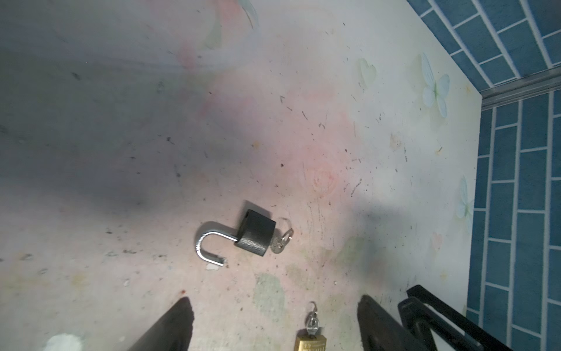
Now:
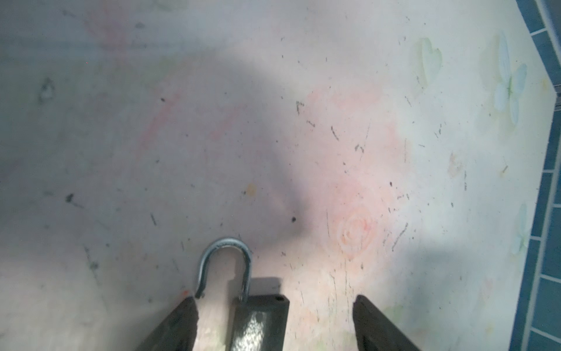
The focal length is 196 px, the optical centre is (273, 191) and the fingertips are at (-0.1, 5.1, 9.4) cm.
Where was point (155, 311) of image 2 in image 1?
[207, 206]
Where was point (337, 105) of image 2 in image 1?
[305, 98]
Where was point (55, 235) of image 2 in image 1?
[162, 156]
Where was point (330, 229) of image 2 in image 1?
[305, 175]
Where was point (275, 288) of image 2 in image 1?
[272, 207]
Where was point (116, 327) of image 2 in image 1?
[187, 211]
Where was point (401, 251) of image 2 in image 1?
[358, 198]
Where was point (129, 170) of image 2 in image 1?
[194, 127]
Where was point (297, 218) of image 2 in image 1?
[284, 165]
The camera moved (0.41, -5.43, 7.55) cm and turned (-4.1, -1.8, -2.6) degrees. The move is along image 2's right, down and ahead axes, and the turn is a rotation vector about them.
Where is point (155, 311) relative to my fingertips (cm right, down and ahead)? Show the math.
Same point in image 1: (207, 206)
Lens distortion: small
Corrected for the turn = (207, 206) rotated by (4.1, 1.8, 2.6) degrees = (214, 189)
Disparity in y = 189 - 311 = -122 px
Pixels from centre = 189 - 191 = -2 px
Depth = (focal length * move down - pixels from centre * move ahead) / disparity = (196 * (-5.43) - (-2) * 7.55) / (-122) = (-1064.28 - (-15.1)) / (-122) = -1049.18 / (-122) = 8.6 cm
Right of the camera ≈ -5.1 cm
Down from the camera ≈ 4.8 cm
Offset = (right, down, depth) - fingertips = (-5.1, 4.8, 8.6) - (-0.1, 5.1, 9.4) = (-5.0, -0.3, -0.8) cm
If I closed now, would that point be between the fingertips? no
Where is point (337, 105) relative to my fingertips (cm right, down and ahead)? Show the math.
Same point in image 1: (305, 98)
Lens distortion: small, but non-square pixels can throw off triangulation
Depth ≈ 13.0 cm
Right of the camera ≈ 4.3 cm
Down from the camera ≈ -5.3 cm
Offset = (right, down, depth) - fingertips = (4.3, -5.3, 13.0) - (-0.1, 5.1, 9.4) = (4.4, -10.4, 3.6) cm
If I closed now, would that point be between the fingertips? no
